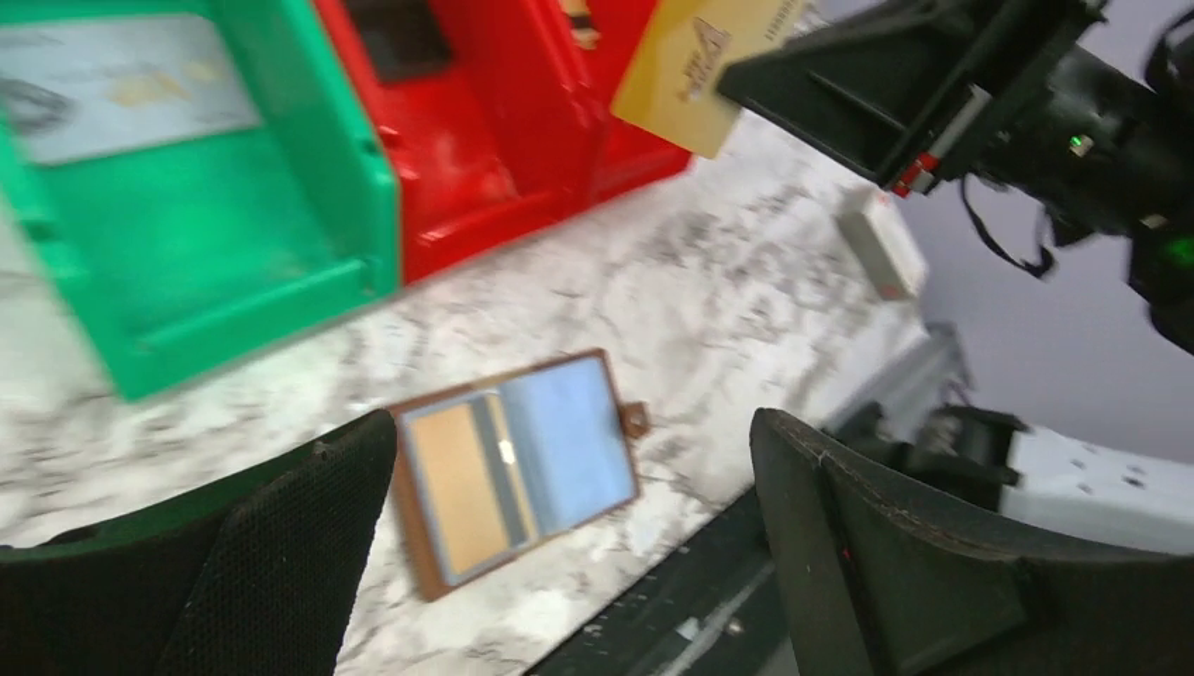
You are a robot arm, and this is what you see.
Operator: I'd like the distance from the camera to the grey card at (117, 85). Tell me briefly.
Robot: I'd estimate 25.9cm.
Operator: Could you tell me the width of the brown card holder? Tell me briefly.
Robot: Something like 10.0cm.
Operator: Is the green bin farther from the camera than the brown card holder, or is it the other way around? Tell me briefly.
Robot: The brown card holder is the farther one.
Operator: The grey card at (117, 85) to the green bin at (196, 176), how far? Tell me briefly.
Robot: Straight line: 4.5cm.
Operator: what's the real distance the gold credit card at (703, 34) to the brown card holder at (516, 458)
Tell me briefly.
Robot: It comes to 23.5cm.
